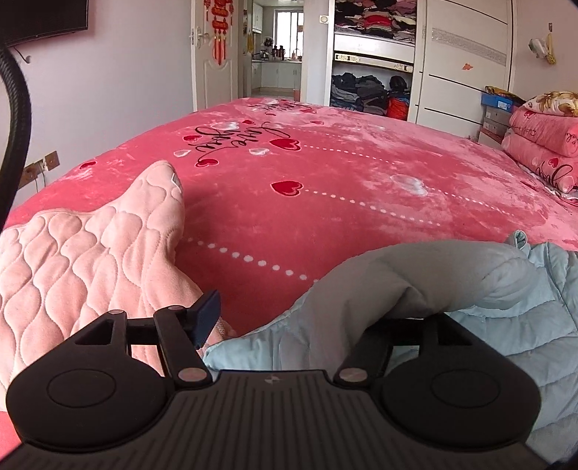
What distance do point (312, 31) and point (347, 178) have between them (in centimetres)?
227.4

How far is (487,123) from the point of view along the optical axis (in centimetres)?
160.8

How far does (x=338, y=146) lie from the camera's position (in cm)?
62.6

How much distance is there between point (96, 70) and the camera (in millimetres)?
1035

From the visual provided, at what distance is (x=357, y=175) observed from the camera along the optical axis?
0.49 metres

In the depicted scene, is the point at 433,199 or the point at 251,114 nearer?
the point at 433,199

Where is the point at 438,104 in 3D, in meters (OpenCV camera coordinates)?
(1.232, -1.043, 1.819)

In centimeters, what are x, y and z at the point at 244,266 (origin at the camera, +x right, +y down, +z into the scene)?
(-4.5, 3.2, 27.8)

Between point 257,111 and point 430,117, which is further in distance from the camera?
point 430,117

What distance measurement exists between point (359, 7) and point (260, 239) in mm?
2418

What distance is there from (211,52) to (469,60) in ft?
7.19

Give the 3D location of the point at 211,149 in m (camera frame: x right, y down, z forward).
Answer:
(-0.166, -0.186, 0.560)

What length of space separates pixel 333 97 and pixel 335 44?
47.3cm

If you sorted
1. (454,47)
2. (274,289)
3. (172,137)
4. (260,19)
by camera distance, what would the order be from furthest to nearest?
(260,19), (454,47), (172,137), (274,289)

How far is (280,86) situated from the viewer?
13.814ft

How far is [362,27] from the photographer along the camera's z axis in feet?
5.62

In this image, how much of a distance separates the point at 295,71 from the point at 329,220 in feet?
14.65

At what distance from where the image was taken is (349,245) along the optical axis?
0.32 metres

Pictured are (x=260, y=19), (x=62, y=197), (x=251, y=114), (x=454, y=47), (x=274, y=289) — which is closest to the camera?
(x=274, y=289)

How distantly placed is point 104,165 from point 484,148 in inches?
54.23

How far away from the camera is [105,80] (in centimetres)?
112.9

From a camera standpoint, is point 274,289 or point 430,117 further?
point 430,117

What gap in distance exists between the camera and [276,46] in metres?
3.85
